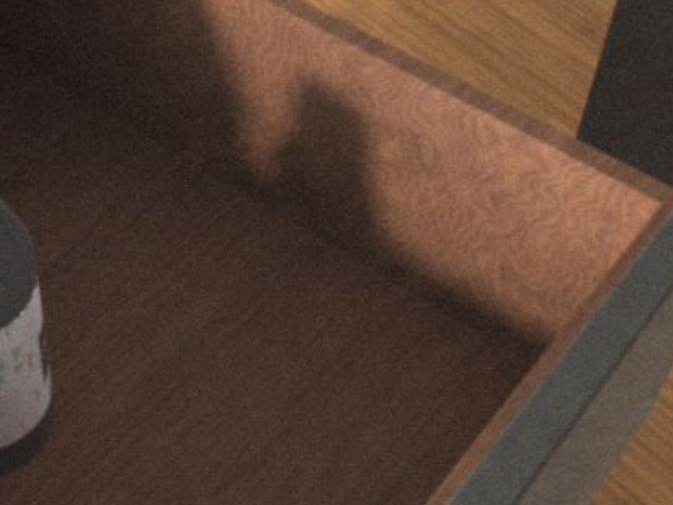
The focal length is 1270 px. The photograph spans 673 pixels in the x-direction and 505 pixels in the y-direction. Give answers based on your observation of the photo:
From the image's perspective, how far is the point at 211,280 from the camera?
45.8 cm

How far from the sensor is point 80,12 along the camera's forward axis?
19.00 inches

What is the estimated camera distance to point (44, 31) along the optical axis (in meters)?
0.505

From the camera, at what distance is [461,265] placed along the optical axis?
17.20 inches

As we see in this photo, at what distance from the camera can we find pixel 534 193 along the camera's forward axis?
0.396 meters

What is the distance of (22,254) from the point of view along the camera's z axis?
0.347m
